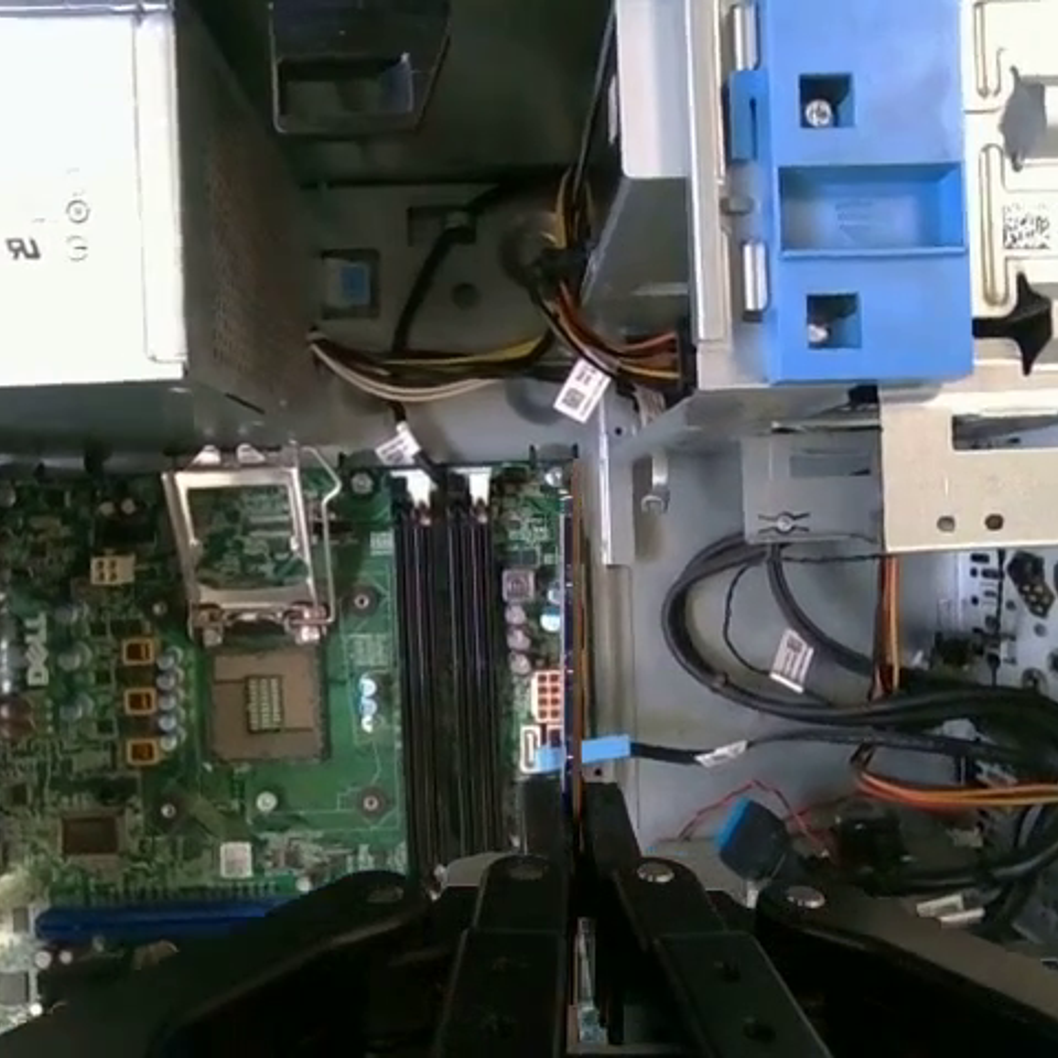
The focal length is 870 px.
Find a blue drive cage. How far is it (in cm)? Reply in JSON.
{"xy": [847, 155], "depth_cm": 16.9}
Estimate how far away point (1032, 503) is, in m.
0.179
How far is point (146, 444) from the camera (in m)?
0.296
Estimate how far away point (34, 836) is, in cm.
32.0
